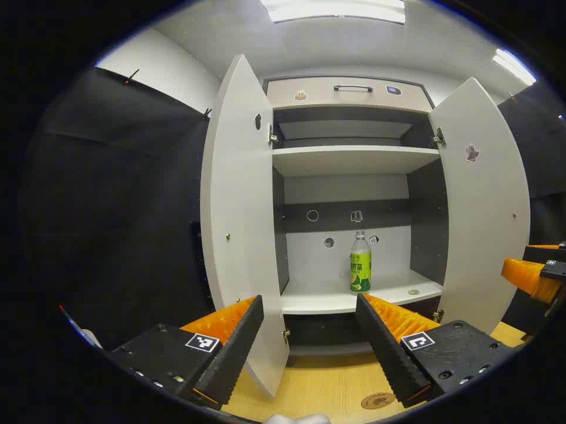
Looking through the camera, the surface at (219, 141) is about 19.0 cm away.
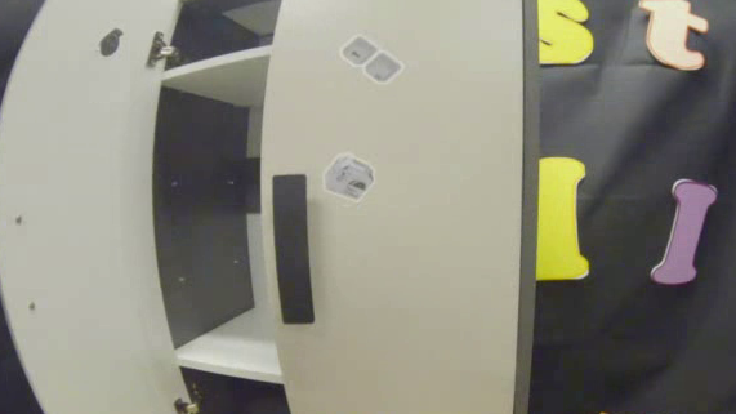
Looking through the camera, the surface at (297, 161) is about 43.3 cm away.
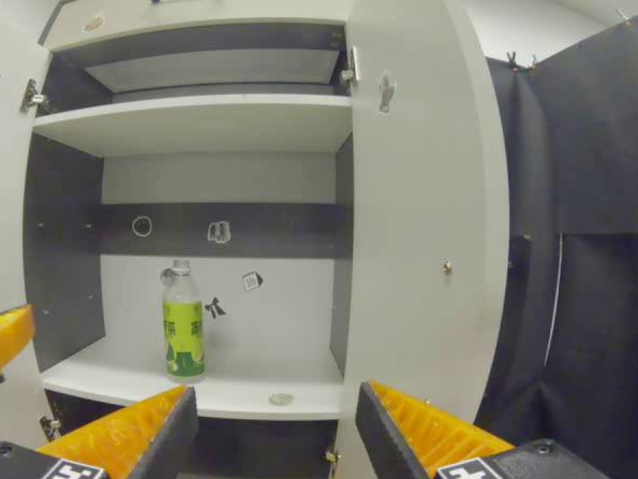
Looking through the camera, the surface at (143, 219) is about 61.6 cm away.
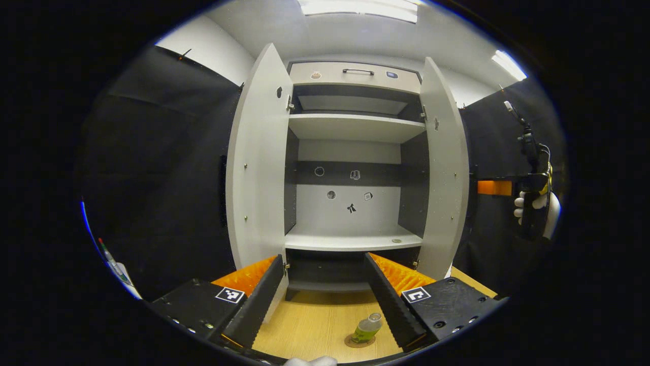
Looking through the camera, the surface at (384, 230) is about 62.9 cm away.
